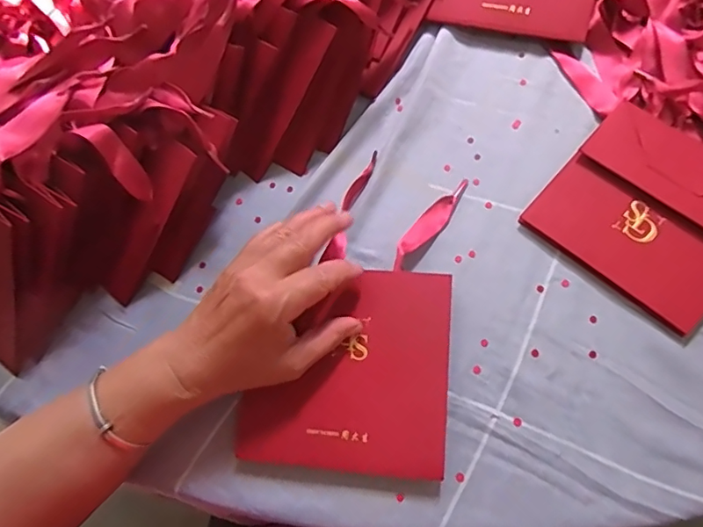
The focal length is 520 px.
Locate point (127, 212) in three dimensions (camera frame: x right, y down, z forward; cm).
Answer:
(-17.4, -3.9, 40.3)

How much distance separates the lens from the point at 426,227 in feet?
1.34

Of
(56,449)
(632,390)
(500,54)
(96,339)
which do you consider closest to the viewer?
(56,449)

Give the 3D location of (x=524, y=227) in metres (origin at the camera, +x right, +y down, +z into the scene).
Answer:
(0.134, -0.028, 0.402)

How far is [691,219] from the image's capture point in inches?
14.92

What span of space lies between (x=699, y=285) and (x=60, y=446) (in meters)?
0.44

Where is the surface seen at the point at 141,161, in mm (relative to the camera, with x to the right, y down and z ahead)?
(-157, -76, 385)

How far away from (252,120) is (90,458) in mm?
268

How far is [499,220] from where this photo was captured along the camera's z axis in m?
0.41

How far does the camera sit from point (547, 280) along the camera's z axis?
1.260 feet

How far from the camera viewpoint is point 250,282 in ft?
1.04

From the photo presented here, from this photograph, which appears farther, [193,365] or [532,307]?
[532,307]

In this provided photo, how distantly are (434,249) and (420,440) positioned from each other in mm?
143

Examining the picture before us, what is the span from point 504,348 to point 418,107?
8.52 inches

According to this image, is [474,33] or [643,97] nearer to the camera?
[643,97]

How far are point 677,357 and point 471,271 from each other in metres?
0.15

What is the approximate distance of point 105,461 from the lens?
32.6 centimetres

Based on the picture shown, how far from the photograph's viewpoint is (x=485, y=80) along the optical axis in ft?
1.50

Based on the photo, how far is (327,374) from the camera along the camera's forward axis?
0.36 meters

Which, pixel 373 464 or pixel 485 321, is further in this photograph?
pixel 485 321

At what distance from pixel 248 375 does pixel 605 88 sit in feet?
1.23

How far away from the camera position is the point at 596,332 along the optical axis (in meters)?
0.37

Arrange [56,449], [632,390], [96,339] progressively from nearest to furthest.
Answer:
1. [56,449]
2. [632,390]
3. [96,339]
